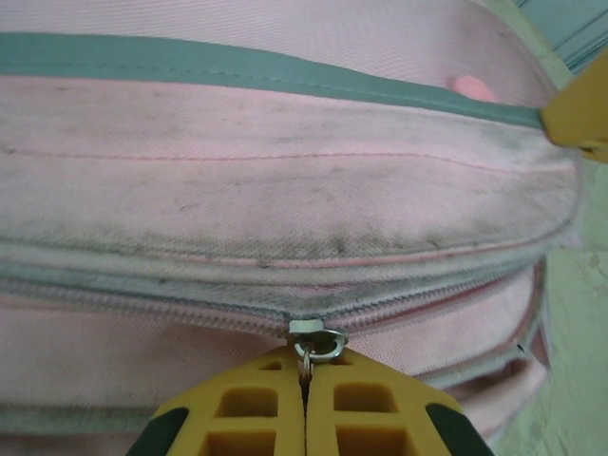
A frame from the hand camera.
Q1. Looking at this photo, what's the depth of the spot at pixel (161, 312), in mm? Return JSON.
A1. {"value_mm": 76}

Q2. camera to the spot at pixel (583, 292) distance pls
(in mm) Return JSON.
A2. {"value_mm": 311}

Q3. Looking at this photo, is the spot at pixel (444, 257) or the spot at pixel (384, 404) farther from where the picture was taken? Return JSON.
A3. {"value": "spot at pixel (444, 257)"}

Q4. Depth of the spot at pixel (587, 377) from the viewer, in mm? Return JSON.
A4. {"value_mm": 280}

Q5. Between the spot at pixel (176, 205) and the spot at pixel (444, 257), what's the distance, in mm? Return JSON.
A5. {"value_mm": 66}

